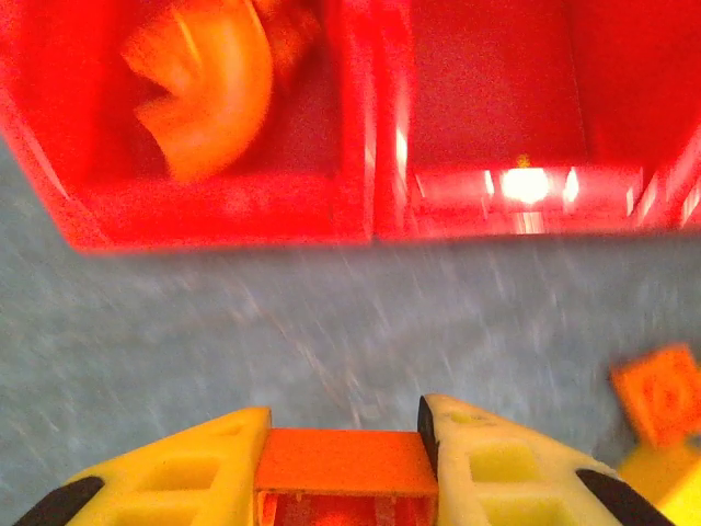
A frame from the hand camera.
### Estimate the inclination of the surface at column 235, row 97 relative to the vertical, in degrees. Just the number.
69

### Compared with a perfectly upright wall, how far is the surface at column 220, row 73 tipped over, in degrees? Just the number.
77

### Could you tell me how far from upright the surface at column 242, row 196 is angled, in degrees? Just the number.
45

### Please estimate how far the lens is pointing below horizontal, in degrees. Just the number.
81

